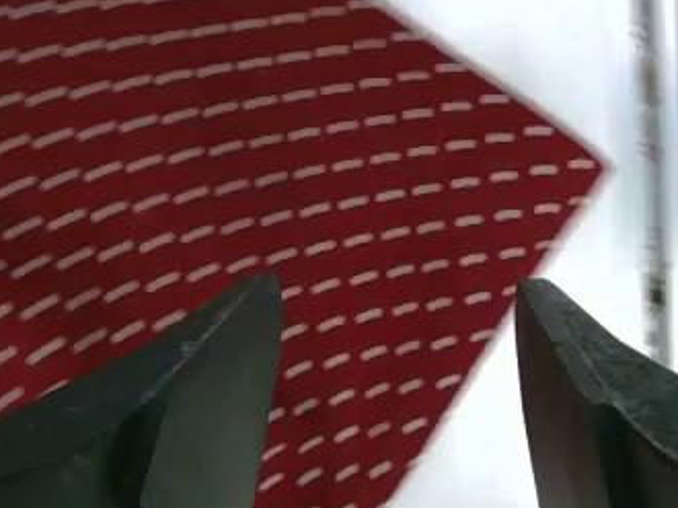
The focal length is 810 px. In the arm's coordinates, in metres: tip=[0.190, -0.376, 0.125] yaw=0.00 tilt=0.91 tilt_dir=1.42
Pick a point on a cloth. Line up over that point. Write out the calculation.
Cloth: pixel (70, 99)
Where the gripper would land: (343, 257)
Gap right in the image ≈ -0.081 m
Gap up in the image ≈ 0.049 m
Image right, in the arm's axes = (cos(yaw), sin(yaw)) = (cos(0.00), sin(0.00)) = (1.000, 0.000)
Image up, in the arm's axes = (-sin(yaw), cos(yaw)) = (0.000, 1.000)
Move = gap right × image right + gap up × image up = -0.081 × (1.000, 0.000) + 0.049 × (0.000, 1.000) = (-0.081, 0.049) m
Goal = tip + move = (0.190, -0.376) + (-0.081, 0.049) = (0.109, -0.327) m
Length of the move = √((-0.081)² + 0.049²) = 0.095 m
Lined up already (within 0.02 m)? 0.095 ≥ 0.02, so no
